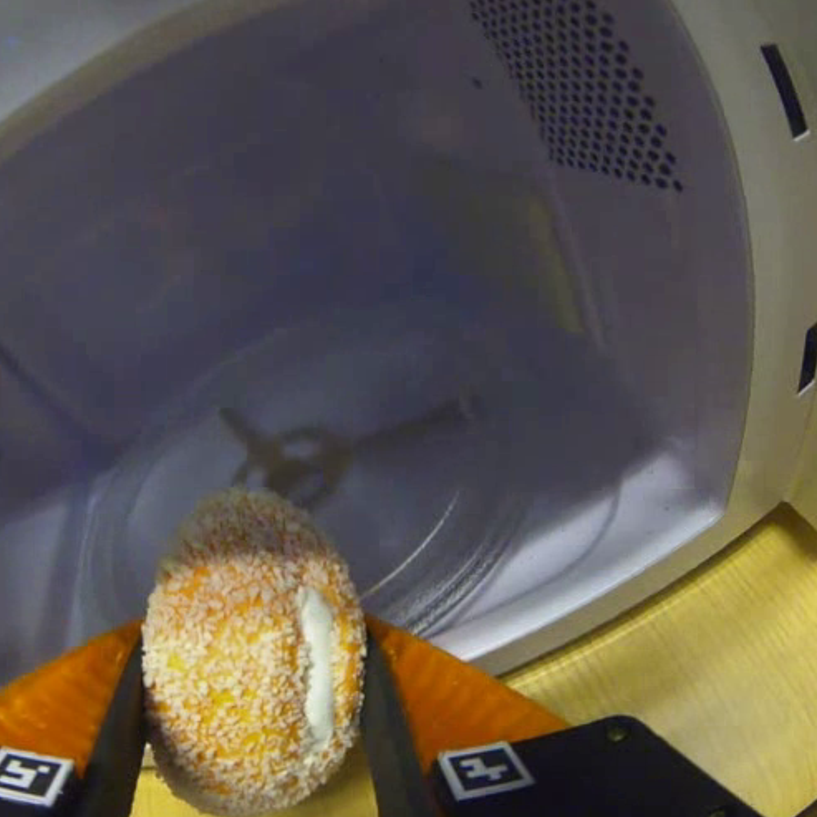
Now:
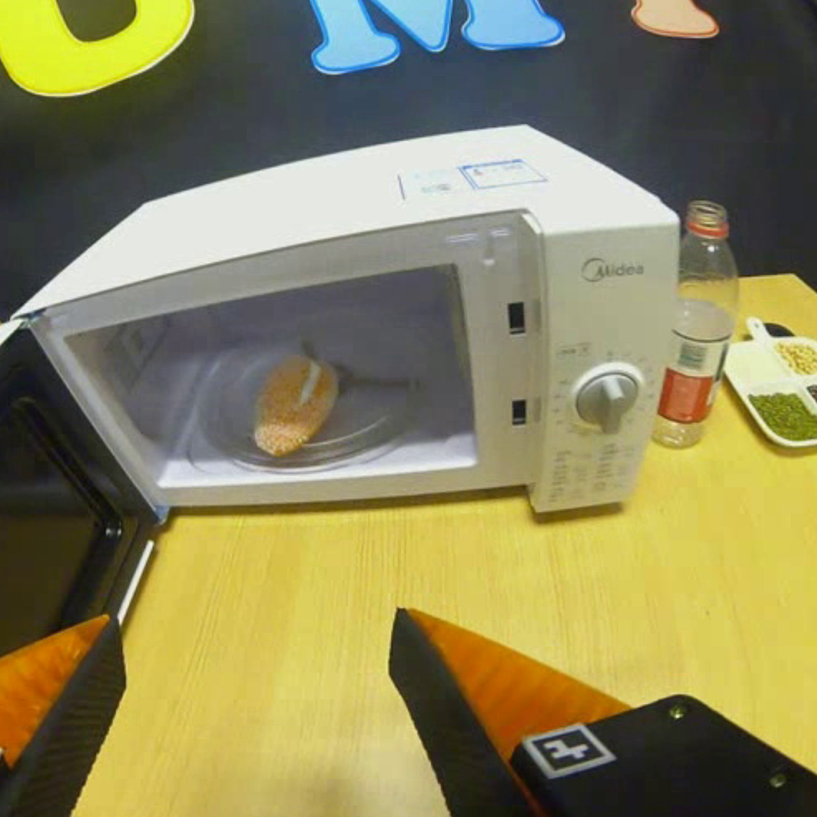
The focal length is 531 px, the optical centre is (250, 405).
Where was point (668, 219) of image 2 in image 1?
out of view
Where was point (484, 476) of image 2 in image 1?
[727, 528]
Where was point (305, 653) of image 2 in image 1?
out of view
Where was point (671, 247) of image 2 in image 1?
out of view
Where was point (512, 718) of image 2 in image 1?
on the gripper
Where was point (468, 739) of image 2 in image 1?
on the gripper
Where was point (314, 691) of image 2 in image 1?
out of view
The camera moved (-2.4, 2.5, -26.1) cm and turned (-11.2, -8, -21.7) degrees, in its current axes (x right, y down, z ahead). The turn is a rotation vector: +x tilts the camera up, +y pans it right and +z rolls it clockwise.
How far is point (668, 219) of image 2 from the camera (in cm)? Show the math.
Match in image 1: out of view, so can't triangulate
Depth by eye ≈ 18.2 cm
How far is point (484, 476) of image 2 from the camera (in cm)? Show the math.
Match in image 1: (727, 528)
Lens distortion: too large to triangulate
Depth by eye ≈ 37.1 cm
